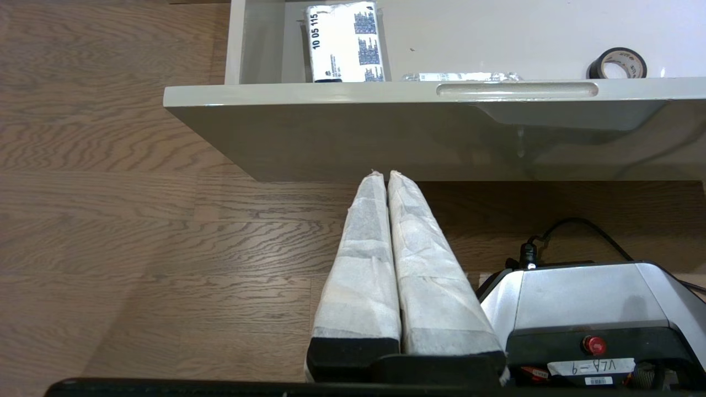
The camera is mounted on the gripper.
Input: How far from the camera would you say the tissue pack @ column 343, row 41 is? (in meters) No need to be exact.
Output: 0.48
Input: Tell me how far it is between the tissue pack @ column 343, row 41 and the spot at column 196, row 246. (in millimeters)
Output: 624
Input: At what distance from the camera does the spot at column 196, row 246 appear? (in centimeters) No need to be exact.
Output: 87
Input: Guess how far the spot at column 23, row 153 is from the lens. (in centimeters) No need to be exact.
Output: 95
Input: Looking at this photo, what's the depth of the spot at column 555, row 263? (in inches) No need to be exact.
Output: 23
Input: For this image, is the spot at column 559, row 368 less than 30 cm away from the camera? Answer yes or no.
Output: No.
